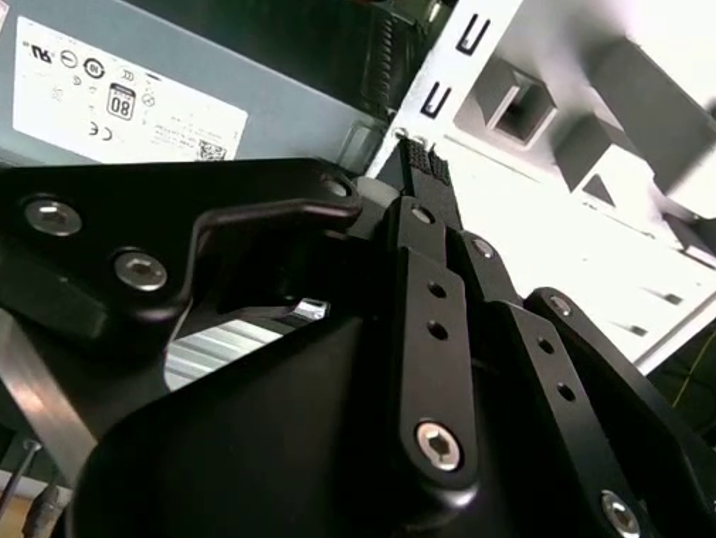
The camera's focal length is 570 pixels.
1. As seen in the photo, which lies farther from the camera: the spot at pixel (380,56) or the spot at pixel (715,148)?
the spot at pixel (380,56)
